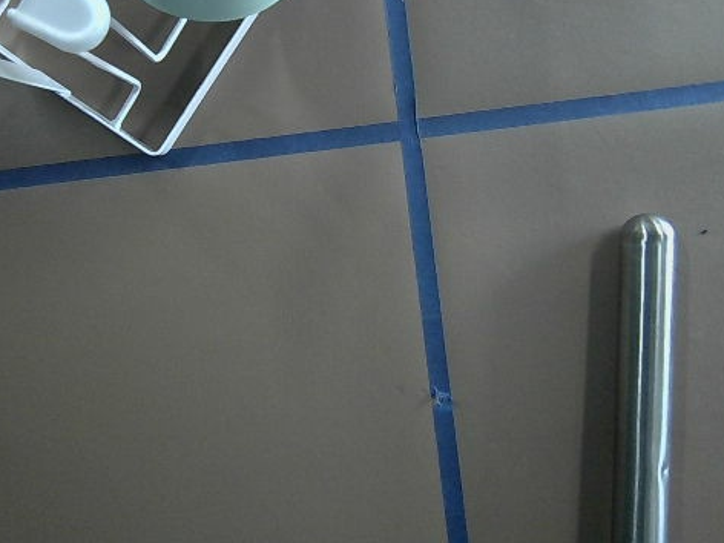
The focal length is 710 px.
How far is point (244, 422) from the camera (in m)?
0.355
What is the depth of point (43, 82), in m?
0.333
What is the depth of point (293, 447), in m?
0.355
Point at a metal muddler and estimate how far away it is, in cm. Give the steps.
Location: (645, 411)
Edges: (619, 378), (671, 379)
Apparent size = sqrt((671 - 619)**2 + (379 - 378)**2) = 52 px
True size ~ 2.3 cm
Distance from the camera = focal length * true size / apparent size = 710 * 2.3 / 52 = 31.4 cm
